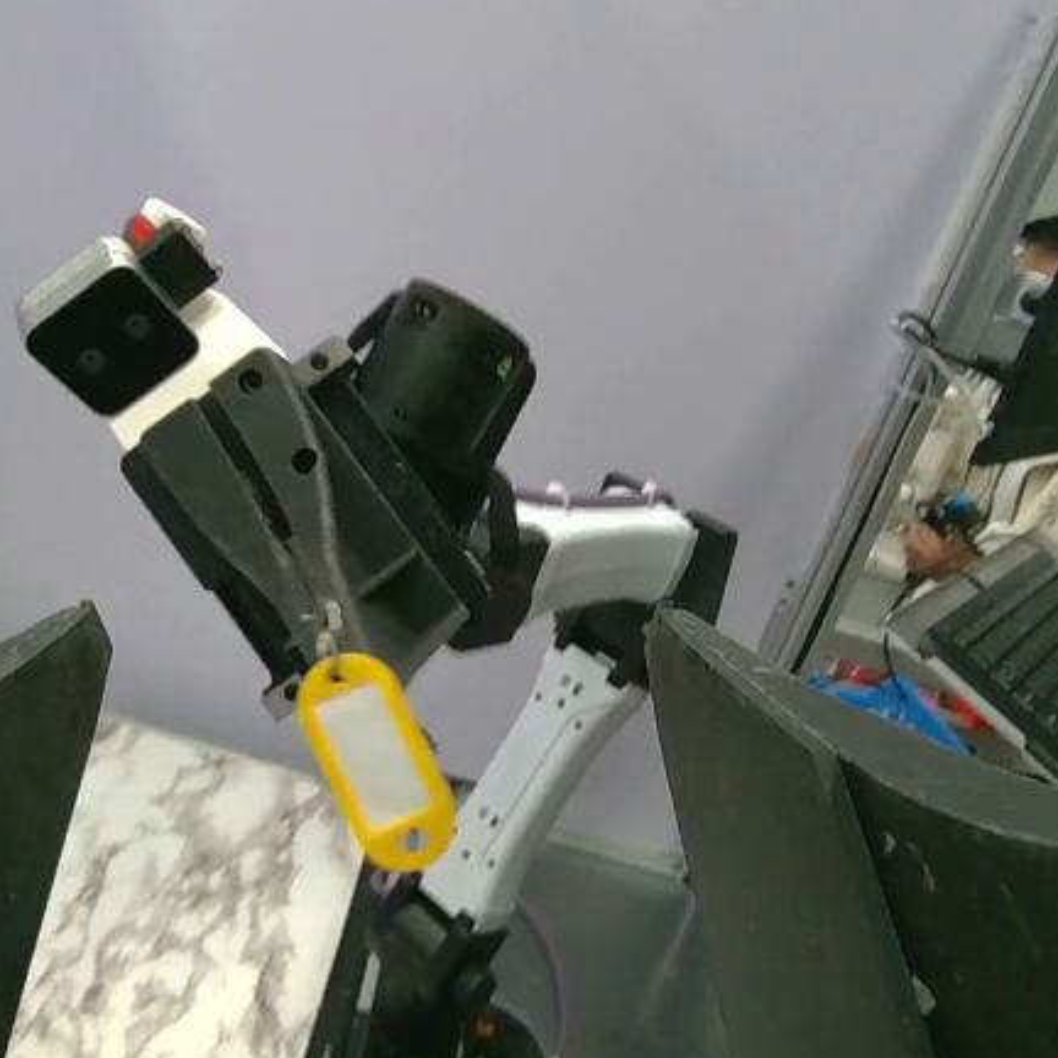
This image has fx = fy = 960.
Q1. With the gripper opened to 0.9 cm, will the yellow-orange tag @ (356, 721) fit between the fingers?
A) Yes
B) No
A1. B

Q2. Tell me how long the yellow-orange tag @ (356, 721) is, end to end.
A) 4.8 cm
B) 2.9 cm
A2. A

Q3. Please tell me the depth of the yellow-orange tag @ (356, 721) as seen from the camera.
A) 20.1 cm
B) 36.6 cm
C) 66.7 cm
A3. A

